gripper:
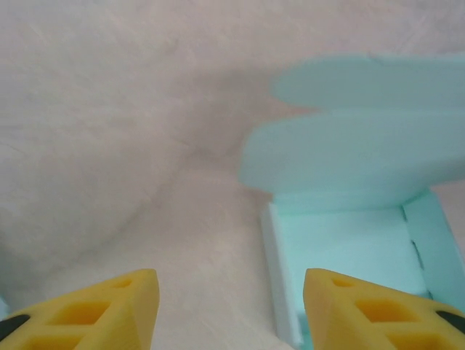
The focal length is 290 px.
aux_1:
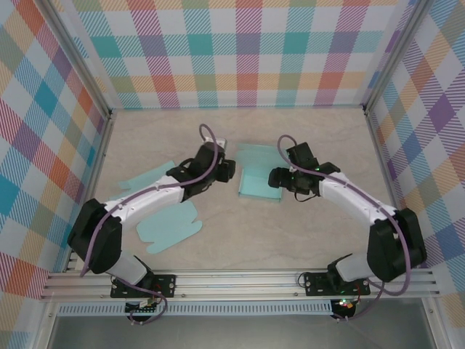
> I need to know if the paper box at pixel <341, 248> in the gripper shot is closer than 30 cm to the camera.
Yes
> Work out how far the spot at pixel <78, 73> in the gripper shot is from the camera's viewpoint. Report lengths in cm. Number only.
29.9
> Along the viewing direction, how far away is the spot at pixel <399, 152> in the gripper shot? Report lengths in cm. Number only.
18.4
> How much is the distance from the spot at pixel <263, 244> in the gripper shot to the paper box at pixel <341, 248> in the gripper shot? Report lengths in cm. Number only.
7.3
